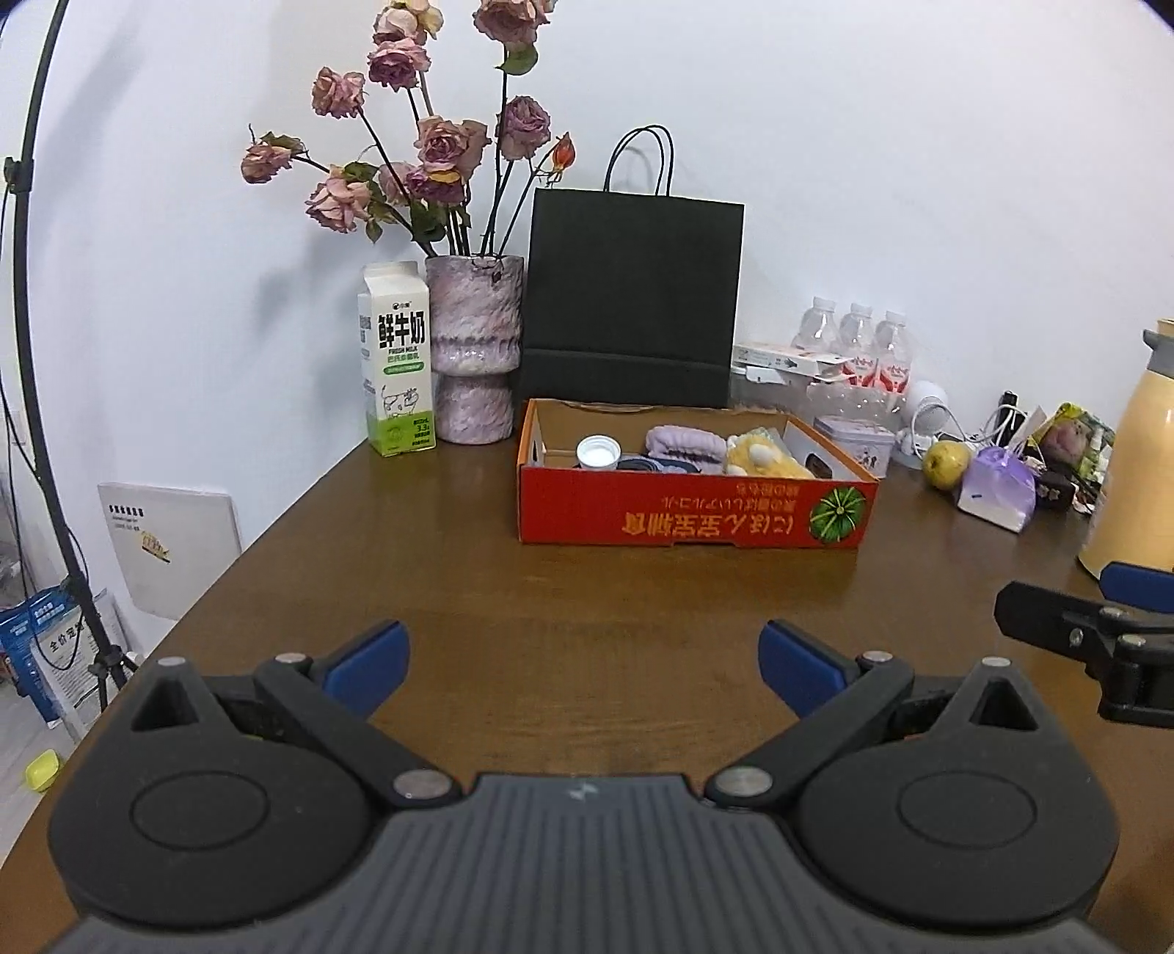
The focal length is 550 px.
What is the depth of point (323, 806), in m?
0.05
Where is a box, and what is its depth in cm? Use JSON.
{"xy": [564, 505], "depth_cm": 45.5}
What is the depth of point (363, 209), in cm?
51.9
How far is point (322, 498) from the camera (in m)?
0.53
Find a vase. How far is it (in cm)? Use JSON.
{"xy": [475, 296], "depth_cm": 62.0}
